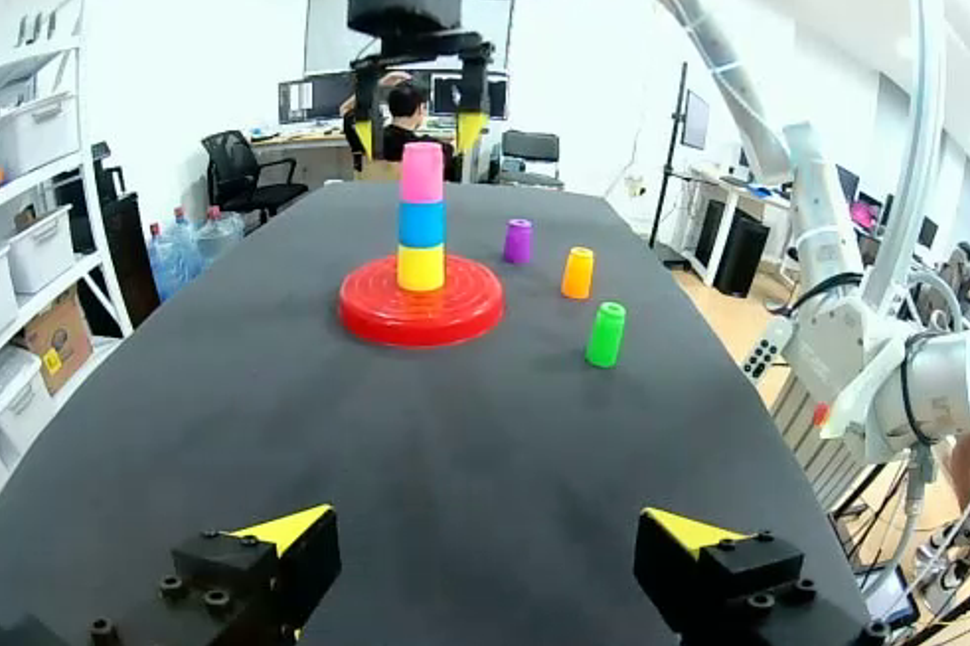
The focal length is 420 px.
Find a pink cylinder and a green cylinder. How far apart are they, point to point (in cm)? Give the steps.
Pink cylinder: at (423, 157), depth ≈ 33.7 cm
Green cylinder: at (609, 323), depth ≈ 34.4 cm
Difference across the image ≈ 22.0 cm
Depth difference = 34.4 - 33.7 = 0.7 cm
Total distance = sqrt(difference across the image^2 + depth difference^2) = sqrt(22.0^2 + 0.7^2) = 22.0 cm
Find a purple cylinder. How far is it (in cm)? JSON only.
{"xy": [516, 253], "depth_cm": 53.9}
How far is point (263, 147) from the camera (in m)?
2.47
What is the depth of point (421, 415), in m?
0.30
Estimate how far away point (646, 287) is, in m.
0.53
